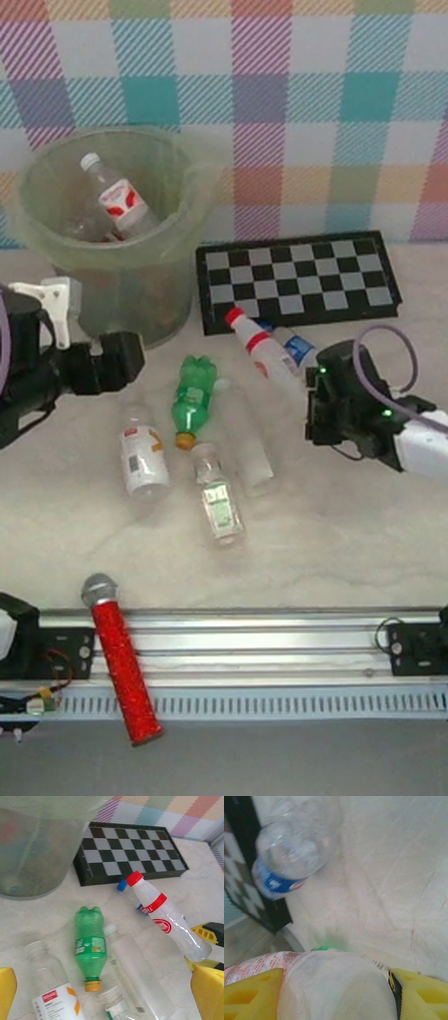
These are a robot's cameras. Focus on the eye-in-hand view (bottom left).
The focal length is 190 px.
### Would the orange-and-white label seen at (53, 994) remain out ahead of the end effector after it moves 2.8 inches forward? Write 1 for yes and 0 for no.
1

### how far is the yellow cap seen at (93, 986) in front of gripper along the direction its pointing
About 161 millimeters.

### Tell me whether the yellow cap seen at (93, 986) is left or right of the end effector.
Left.

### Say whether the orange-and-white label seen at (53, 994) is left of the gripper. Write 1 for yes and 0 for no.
1

